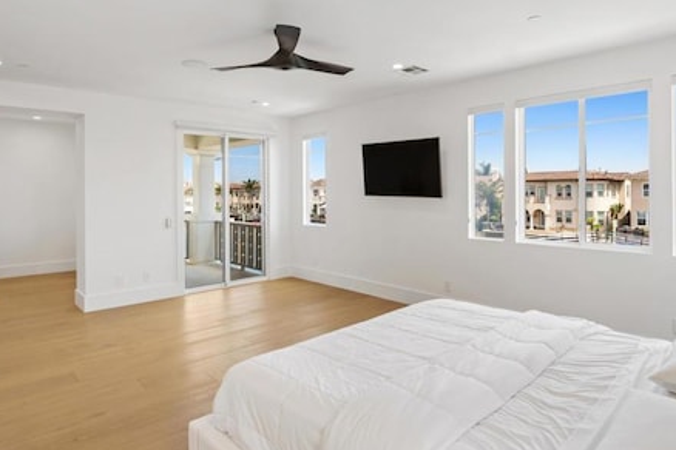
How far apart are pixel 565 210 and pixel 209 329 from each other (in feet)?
12.6

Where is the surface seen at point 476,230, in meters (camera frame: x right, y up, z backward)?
(1.59, -0.04, -5.12)

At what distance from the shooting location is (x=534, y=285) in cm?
456

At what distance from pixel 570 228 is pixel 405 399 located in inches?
136

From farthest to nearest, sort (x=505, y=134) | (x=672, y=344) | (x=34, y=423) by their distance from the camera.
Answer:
1. (x=505, y=134)
2. (x=34, y=423)
3. (x=672, y=344)

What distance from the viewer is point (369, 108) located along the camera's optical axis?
19.7 ft

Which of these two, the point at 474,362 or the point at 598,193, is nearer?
the point at 474,362

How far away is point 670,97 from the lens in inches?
142

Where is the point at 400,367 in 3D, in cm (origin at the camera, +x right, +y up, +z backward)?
(29, -66, -213)

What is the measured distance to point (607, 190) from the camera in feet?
13.7

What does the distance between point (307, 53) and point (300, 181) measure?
358 centimetres

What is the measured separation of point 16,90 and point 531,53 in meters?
5.42

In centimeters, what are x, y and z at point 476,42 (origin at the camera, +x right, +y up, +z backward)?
(116, 155, -361)

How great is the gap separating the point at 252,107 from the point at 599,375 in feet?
18.1

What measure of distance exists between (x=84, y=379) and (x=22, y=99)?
3.33m

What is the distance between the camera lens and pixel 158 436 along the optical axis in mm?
2695

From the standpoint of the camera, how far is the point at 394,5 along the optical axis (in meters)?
2.85

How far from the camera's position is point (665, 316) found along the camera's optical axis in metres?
3.78

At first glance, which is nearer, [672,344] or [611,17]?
[672,344]

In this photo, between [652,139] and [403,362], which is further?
[652,139]

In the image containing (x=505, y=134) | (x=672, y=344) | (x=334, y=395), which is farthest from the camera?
(x=505, y=134)

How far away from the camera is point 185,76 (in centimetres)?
457

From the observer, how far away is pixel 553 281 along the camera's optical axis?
4.43 metres
